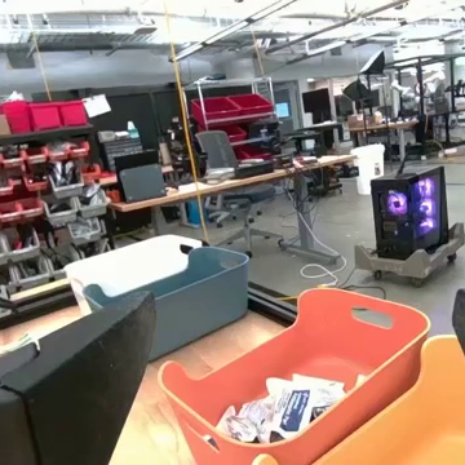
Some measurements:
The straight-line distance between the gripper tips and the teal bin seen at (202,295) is 0.427 m.
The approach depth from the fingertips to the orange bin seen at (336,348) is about 0.271 m.
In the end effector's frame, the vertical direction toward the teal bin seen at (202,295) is down.
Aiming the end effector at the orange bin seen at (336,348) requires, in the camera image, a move down.
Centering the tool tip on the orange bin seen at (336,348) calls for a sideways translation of 0.066 m right.
